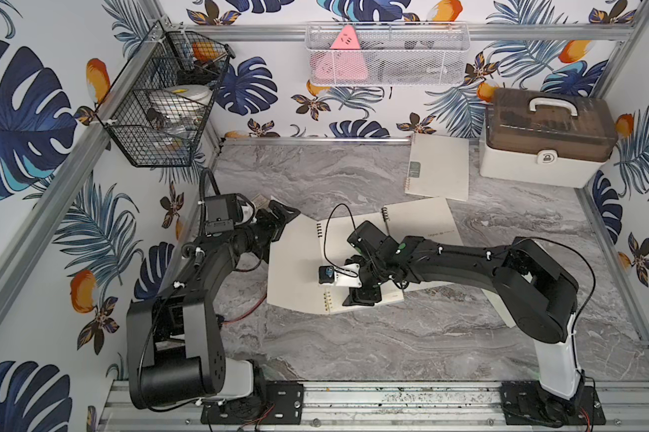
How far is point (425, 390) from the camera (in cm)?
78.3
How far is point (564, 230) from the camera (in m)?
1.030
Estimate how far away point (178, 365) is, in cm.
43.9
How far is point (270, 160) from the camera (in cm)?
118.8
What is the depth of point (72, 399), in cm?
67.2
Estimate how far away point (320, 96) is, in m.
1.145
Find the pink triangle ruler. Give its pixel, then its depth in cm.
(345, 61), 88.7 cm
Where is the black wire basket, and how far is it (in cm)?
(158, 111), 83.1 cm
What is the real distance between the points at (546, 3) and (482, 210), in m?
0.556
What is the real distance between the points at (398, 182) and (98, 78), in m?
0.766
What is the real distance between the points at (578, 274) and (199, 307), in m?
0.883
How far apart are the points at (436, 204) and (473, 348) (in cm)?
40.0
